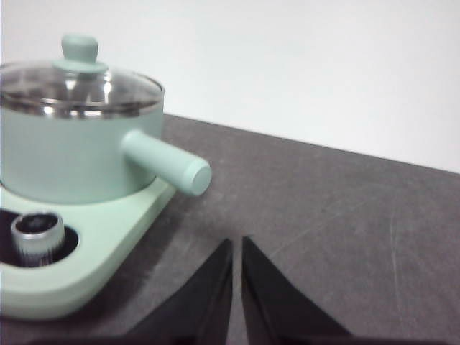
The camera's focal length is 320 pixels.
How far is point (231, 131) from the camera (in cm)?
70.9
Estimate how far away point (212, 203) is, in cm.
43.3
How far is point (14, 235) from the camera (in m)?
0.222
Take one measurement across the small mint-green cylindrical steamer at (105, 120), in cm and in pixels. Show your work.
Actual span ≈ 13.0 cm
Endpoints: (105, 64), (106, 199)
Span in pixels = √((106 − 105)² + (199 − 64)²) = 135 px
